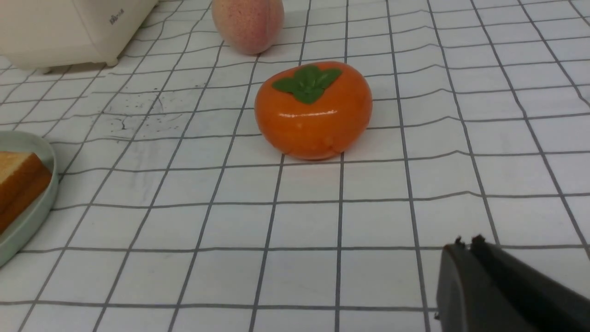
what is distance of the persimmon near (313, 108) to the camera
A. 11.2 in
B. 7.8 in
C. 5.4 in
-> A.
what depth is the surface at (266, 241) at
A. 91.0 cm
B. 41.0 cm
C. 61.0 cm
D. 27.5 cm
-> D.
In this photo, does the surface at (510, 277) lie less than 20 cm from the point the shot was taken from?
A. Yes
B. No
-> A.
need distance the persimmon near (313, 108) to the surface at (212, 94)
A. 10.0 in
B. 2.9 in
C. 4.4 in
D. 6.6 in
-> D.
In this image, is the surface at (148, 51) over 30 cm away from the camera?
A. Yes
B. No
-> A.
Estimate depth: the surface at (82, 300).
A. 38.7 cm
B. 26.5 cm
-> B.
